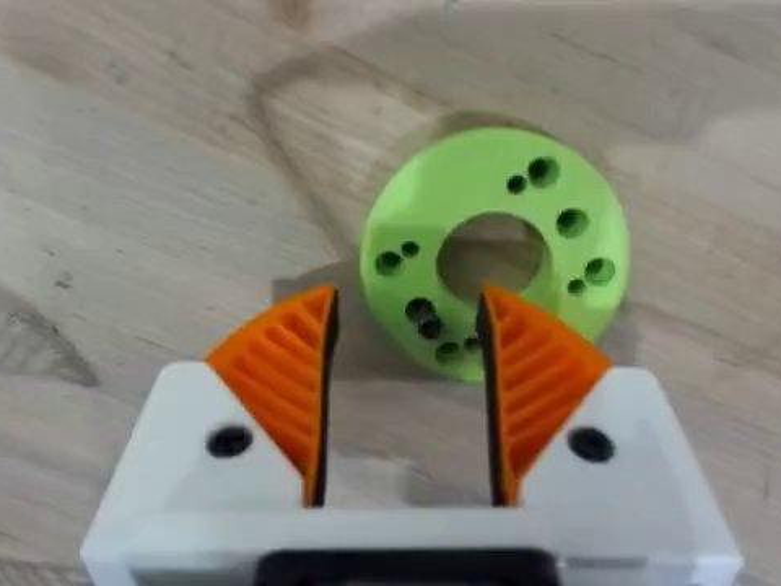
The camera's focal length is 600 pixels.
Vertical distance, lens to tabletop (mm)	210
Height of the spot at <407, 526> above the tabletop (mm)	137
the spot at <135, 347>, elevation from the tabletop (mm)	0
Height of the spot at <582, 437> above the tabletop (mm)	110
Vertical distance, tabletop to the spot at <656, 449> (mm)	115
